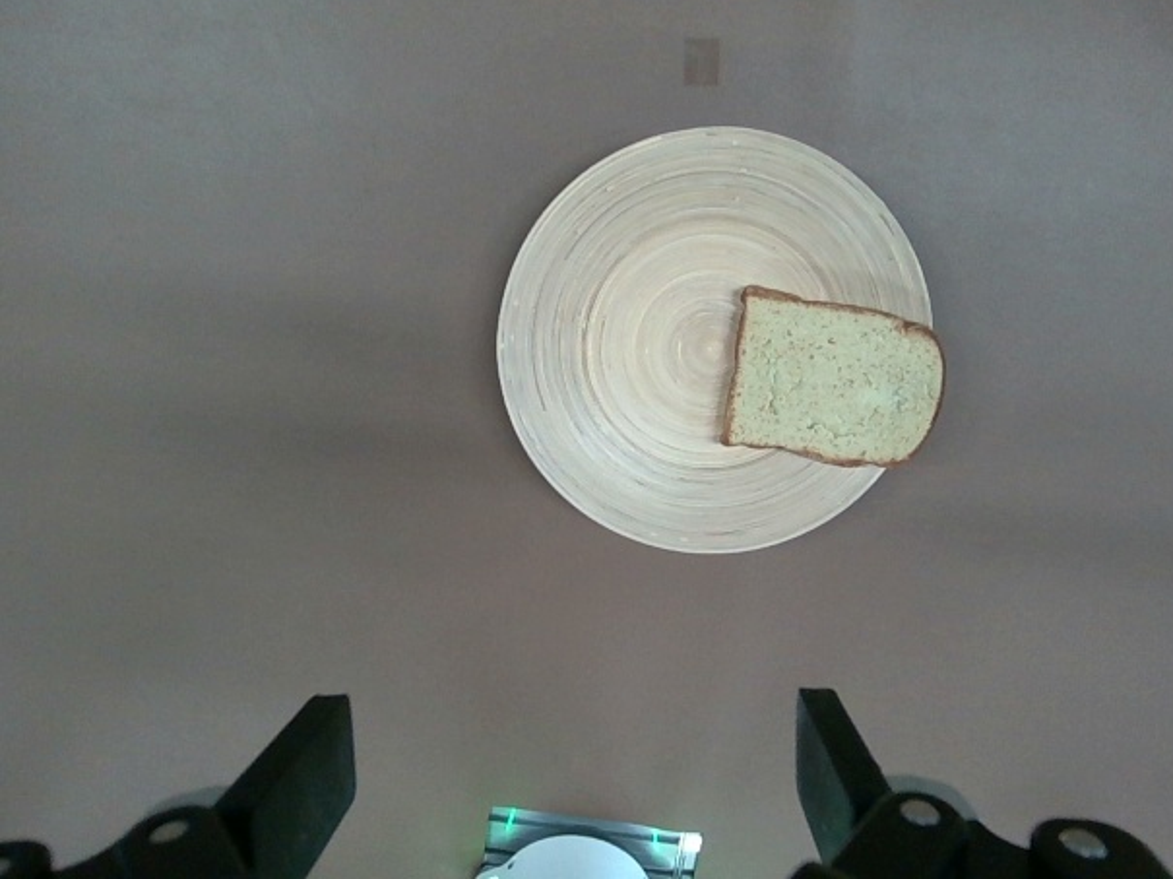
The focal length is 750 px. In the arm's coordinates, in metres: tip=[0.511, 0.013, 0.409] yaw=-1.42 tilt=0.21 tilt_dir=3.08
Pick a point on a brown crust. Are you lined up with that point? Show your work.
Brown crust: pixel (751, 288)
Going straight down, the gripper lands at: (635, 348)
Error right in the image ≈ 0.083 m
Error up in the image ≈ 0.044 m
Image right, in the arm's axes = (cos(yaw), sin(yaw)) = (cos(-1.42), sin(-1.42)) = (0.150, -0.989)
Image up, in the arm's axes = (-sin(yaw), cos(yaw)) = (0.989, 0.150)
Move = error right × image right + error up × image up = 0.083 × (0.150, -0.989) + 0.044 × (0.989, 0.150) = (0.056, -0.075) m
Target = tip + move = (0.511, 0.013) + (0.056, -0.075) = (0.567, -0.062) m
Length of the move = √(0.056² + (-0.075)²) = 0.094 m
Lined up (within 0.02 m)? 0.094 ≥ 0.02, so no
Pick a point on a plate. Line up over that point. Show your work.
Plate: pixel (634, 266)
Going straight down, the gripper lands at: (635, 348)
Error right in the image ≈ 0.001 m
Error up in the image ≈ 0.060 m
Image right, in the arm's axes = (cos(yaw), sin(yaw)) = (cos(-1.42), sin(-1.42)) = (0.150, -0.989)
Image up, in the arm's axes = (-sin(yaw), cos(yaw)) = (0.989, 0.150)
Move = error right × image right + error up × image up = 0.001 × (0.150, -0.989) + 0.060 × (0.989, 0.150) = (0.059, 0.008) m
Target = tip + move = (0.511, 0.013) + (0.059, 0.008) = (0.570, 0.021) m
Length of the move = √(0.059² + 0.008²) = 0.060 m
Lined up before the move (within 0.02 m)? 0.060 ≥ 0.02, so no
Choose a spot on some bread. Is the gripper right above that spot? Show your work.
Bread: pixel (838, 383)
Going straight down, the gripper lands at: (635, 348)
Error right in the image ≈ 0.141 m
Error up in the image ≈ -0.019 m
Image right, in the arm's axes = (cos(yaw), sin(yaw)) = (cos(-1.42), sin(-1.42)) = (0.150, -0.989)
Image up, in the arm's axes = (-sin(yaw), cos(yaw)) = (0.989, 0.150)
Move = error right × image right + error up × image up = 0.141 × (0.150, -0.989) + (-0.019) × (0.989, 0.150) = (0.002, -0.142) m
Target = tip + move = (0.511, 0.013) + (0.002, -0.142) = (0.513, -0.129) m
Length of the move = √(0.002² + (-0.142)²) = 0.142 m
Lined up (within 0.02 m)? 0.142 ≥ 0.02, so no
